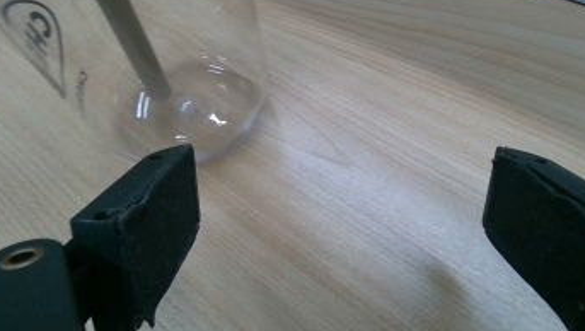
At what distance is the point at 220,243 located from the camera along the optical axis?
0.425ft

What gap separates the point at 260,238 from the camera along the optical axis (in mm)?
129

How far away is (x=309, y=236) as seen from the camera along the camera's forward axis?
127 mm

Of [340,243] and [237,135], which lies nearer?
[340,243]

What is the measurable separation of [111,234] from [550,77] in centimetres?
17.5

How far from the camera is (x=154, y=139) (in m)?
0.154

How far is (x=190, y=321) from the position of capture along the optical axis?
0.117m

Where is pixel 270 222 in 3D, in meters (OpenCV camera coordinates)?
(-0.008, 0.020, 0.132)

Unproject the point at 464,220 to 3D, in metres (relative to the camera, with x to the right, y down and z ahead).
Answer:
(0.059, 0.019, 0.123)

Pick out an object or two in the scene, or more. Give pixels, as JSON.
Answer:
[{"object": "clear jar", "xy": [162, 60]}]

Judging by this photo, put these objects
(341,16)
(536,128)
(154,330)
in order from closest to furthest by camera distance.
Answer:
(154,330), (536,128), (341,16)

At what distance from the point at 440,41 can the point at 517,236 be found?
0.401ft

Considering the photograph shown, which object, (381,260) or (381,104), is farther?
(381,104)

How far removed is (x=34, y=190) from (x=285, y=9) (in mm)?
144

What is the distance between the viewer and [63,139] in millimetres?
164

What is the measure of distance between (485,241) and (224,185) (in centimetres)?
9.4

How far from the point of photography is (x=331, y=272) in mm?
120

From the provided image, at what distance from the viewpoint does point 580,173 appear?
0.419ft
